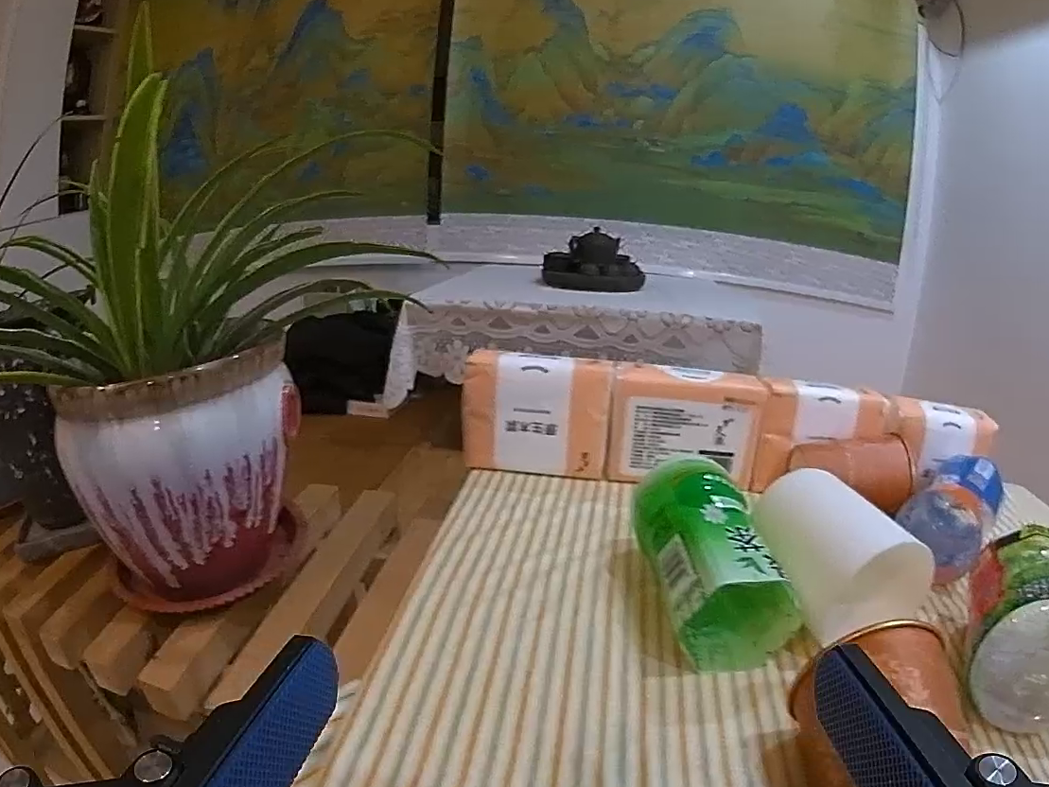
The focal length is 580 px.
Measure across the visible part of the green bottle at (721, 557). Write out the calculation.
Real size ≈ 5.1 cm
Edges: (663, 587), (760, 539)
Apparent size = √((760 − 663)² + (587 − 539)²) = 108 px
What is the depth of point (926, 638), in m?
0.189
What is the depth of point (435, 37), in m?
1.372
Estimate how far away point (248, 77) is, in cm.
141.7
